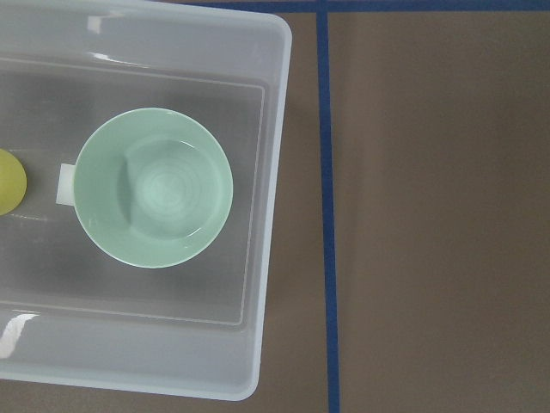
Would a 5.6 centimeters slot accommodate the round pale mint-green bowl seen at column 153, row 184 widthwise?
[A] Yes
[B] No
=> B
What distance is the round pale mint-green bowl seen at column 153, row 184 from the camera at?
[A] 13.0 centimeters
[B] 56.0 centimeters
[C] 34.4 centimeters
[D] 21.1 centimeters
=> C
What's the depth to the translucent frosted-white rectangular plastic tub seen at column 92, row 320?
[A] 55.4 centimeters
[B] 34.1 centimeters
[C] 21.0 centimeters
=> B
